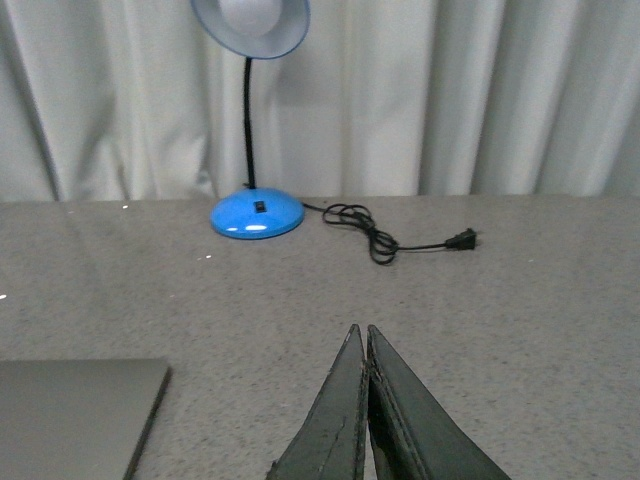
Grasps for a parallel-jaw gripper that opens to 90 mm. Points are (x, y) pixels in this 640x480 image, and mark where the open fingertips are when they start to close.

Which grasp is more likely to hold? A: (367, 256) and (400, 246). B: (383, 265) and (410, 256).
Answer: A

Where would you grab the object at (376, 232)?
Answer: [[354, 243], [384, 229]]

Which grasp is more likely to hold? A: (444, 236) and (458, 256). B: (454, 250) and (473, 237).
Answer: A

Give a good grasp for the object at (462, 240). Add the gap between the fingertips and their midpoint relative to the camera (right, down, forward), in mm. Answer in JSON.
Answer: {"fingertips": [[449, 236], [480, 253]], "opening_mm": 53, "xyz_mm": [192, 0, 530]}

